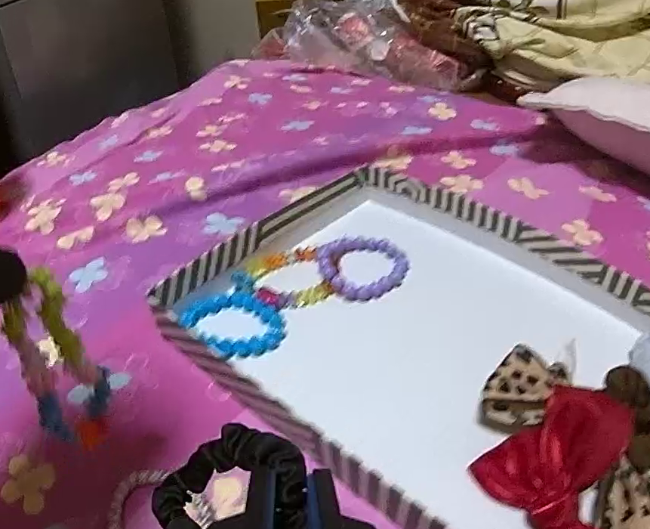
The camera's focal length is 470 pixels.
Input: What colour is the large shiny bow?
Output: Red
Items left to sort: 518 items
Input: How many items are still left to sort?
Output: There are 518 items left to sort.
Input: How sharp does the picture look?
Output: Somewhat soft and blurry
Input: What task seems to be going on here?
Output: Hair accessories and beaded bracelets seem to be getting sorted into or out of a shallow box.
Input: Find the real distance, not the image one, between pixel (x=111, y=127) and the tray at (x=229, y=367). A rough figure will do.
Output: 64 cm
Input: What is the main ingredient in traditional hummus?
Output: Chickpeas
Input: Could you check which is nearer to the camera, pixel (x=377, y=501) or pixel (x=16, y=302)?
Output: pixel (x=16, y=302)
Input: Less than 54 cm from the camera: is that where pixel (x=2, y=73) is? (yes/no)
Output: no
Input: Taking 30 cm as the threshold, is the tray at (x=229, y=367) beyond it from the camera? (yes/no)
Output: no
